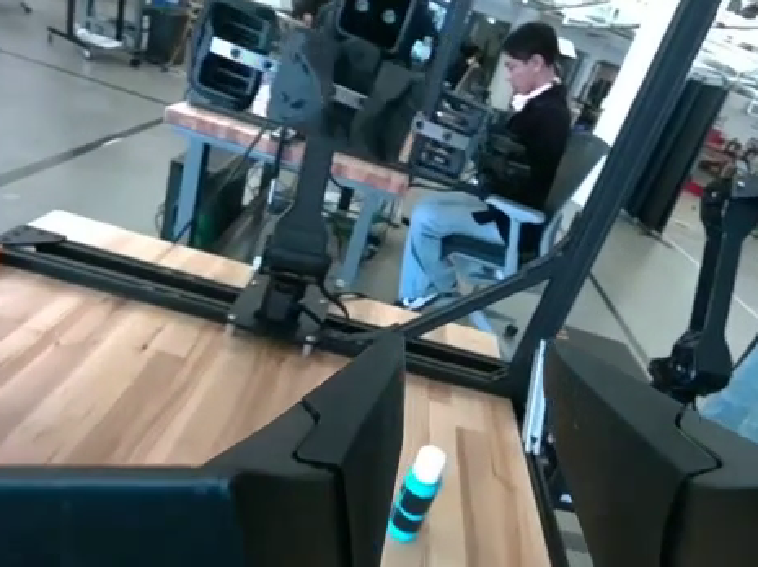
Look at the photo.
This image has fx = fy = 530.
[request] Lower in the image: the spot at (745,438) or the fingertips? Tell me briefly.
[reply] The spot at (745,438) is lower in the image.
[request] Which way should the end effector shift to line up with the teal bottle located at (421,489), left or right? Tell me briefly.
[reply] My answer: left.
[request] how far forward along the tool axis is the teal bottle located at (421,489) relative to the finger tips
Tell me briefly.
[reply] Around 29.6 cm forward.
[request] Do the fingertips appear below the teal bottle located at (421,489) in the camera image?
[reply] No.
